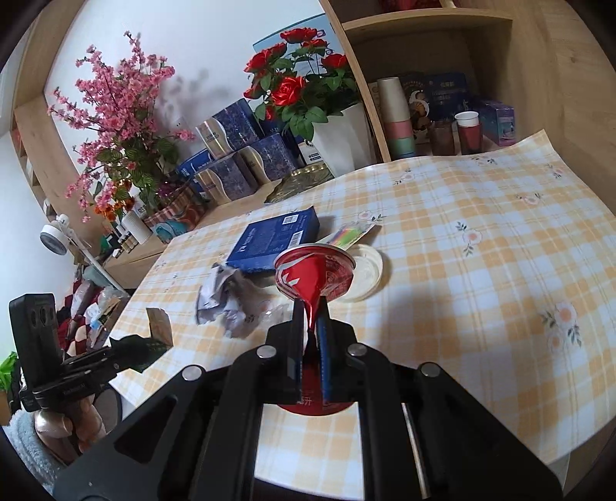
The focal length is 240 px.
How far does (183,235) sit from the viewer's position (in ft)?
2.467

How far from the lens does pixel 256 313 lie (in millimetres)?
339

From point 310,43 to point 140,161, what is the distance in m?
0.896

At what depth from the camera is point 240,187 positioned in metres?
0.828

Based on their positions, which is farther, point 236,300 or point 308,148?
point 308,148

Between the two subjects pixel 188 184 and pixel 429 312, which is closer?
pixel 429 312

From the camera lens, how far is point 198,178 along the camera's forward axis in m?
0.835

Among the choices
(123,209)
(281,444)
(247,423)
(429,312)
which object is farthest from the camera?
(123,209)

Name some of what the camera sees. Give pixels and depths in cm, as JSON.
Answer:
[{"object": "crushed red cola can", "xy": [308, 270], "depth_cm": 12.3}, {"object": "green wrapper", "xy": [143, 349], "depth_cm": 17.3}]

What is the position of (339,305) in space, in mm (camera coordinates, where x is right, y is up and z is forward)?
(40, -74, 294)

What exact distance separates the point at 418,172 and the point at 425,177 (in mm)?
28

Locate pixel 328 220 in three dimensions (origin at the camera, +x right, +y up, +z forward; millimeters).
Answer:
(38, 50, 451)

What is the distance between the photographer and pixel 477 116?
15.48 inches

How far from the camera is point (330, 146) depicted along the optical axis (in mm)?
526

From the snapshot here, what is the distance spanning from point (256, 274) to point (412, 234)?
26.6 cm

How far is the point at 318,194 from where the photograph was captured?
0.553m

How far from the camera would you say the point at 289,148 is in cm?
76.7
